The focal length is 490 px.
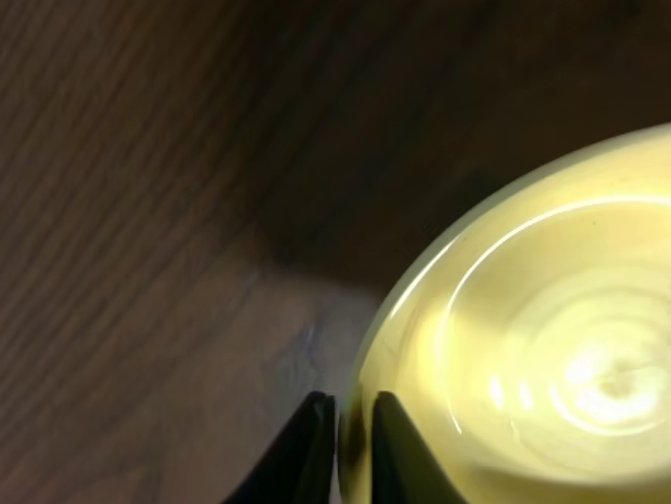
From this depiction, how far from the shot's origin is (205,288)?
0.137 m

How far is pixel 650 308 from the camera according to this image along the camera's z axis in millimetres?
108

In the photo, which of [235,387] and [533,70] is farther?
[235,387]

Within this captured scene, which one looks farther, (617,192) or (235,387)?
(235,387)

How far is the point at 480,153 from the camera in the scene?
113mm

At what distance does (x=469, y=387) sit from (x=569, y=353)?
0.081 ft

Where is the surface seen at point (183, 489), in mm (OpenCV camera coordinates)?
(-48, 75, 155)

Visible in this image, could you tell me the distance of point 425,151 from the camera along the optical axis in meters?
0.116

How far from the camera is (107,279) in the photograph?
0.471ft

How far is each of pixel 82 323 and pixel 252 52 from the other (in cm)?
9.5

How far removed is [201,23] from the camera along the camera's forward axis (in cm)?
12.1

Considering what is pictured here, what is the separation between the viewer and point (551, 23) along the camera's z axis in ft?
0.342

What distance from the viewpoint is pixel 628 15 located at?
0.101m

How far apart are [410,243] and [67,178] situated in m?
0.098

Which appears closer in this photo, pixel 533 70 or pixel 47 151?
pixel 533 70

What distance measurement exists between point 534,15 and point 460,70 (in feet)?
0.061

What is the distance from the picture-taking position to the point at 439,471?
68 millimetres

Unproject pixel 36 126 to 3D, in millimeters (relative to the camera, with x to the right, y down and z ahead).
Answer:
(-83, -35, 137)

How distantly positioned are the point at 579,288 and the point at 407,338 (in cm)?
4.1

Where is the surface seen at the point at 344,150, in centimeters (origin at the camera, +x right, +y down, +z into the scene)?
(0.2, -2.5, 12.0)

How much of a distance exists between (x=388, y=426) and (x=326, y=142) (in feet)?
0.230
